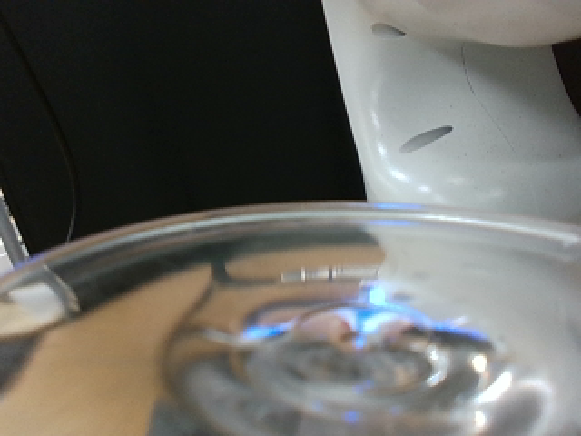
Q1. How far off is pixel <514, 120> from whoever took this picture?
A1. 9.4 inches.

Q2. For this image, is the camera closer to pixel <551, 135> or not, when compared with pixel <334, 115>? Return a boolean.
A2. True

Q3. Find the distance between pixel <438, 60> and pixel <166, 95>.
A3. 15.0 inches.

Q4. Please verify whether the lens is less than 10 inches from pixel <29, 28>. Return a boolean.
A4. False

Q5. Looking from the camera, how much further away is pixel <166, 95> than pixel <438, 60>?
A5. 12.6 inches.

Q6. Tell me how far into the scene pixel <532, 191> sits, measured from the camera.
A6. 9.0 inches.

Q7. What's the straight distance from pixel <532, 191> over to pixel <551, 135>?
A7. 1.0 inches.

